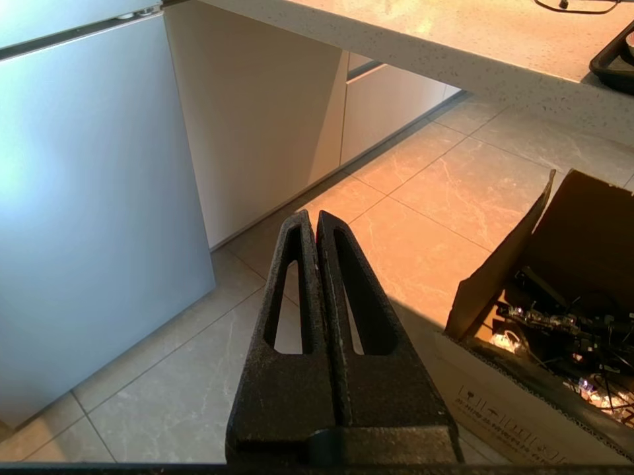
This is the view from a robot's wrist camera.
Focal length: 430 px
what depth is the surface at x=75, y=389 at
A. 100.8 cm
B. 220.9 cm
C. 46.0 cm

A

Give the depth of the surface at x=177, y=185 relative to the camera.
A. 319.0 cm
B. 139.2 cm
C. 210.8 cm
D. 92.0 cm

D

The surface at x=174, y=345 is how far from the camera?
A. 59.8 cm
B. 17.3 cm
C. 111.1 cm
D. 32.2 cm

C

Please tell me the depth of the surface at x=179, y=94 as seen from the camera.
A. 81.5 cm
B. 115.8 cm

A

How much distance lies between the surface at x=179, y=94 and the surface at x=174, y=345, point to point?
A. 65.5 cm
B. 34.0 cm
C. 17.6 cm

A

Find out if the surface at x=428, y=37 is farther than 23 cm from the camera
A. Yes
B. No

A

